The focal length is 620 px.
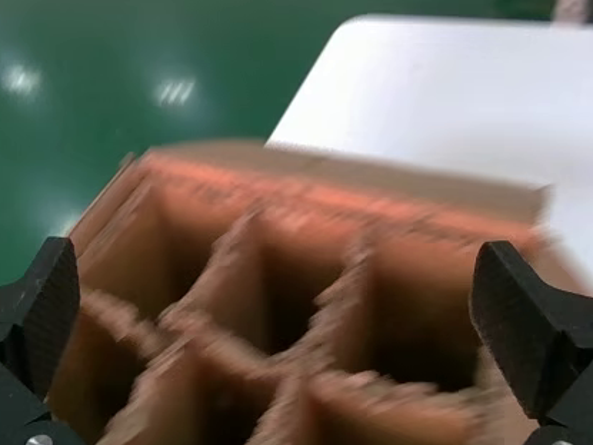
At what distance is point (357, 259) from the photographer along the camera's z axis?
1.216ft

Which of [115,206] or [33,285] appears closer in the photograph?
[33,285]

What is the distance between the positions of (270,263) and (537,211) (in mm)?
172

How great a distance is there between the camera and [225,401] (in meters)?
0.377

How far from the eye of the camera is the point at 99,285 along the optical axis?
403mm

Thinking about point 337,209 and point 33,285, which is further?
point 337,209

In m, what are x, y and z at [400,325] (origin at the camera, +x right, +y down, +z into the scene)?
(0.067, 0.068, 0.414)

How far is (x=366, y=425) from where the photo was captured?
322 mm

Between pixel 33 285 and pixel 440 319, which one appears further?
pixel 440 319

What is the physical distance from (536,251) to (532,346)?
218 millimetres

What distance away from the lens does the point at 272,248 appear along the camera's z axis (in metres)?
0.423

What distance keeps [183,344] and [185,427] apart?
0.052 meters

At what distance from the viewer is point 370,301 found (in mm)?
397

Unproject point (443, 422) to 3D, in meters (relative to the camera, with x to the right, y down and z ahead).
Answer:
(0.069, 0.095, 0.300)

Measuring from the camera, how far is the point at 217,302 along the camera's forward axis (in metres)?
0.374

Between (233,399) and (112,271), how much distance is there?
0.122 metres

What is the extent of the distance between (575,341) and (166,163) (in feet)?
1.167

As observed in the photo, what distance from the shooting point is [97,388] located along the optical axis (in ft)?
1.338

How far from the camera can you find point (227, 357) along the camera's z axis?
0.335 metres

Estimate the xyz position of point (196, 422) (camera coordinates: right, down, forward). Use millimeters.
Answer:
(-59, 118, 361)

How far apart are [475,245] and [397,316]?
81mm
